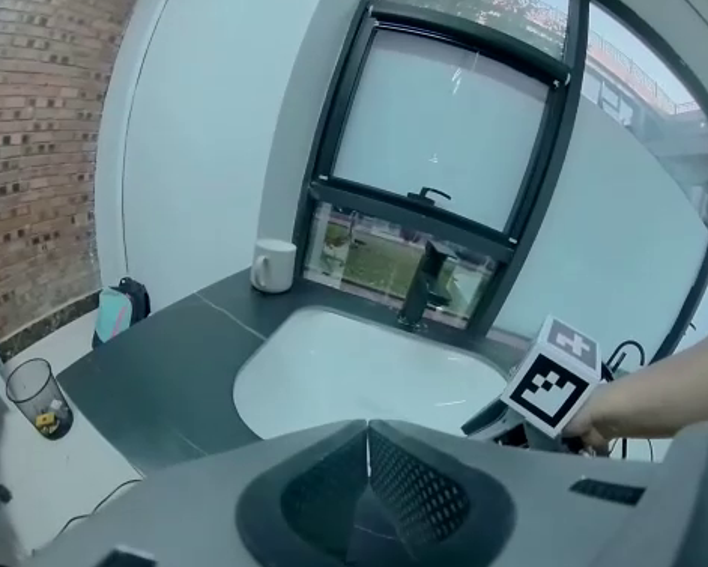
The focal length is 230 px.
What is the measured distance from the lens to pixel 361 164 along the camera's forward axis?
1.260 metres

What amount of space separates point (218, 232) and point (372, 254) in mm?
866

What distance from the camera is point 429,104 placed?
1075 millimetres

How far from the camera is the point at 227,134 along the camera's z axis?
2.986ft

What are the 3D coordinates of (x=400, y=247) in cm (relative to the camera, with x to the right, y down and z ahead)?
(28.1, -22.3, 136.2)

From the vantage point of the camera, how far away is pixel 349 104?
45.07 inches

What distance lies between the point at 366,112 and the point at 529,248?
1236mm

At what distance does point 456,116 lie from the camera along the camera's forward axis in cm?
106.2

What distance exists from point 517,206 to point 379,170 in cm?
83.4

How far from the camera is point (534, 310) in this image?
50.79 inches

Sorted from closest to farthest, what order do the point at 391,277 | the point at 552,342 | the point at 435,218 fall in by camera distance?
the point at 552,342, the point at 435,218, the point at 391,277

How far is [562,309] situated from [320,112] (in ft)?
6.647

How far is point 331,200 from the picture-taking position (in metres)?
1.249

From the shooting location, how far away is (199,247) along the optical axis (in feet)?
3.653

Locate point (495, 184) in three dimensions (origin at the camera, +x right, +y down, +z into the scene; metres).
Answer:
(0.795, -0.591, 1.125)

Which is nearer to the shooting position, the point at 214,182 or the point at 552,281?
the point at 214,182

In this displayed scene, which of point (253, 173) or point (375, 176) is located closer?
point (253, 173)

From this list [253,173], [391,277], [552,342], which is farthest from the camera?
[391,277]

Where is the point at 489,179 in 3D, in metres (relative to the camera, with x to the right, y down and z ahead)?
(0.756, -0.612, 1.125)

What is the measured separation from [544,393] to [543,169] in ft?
4.766

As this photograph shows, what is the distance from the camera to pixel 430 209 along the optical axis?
1.198 metres

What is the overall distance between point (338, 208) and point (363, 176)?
0.233m

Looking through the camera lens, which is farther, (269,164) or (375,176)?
(375,176)
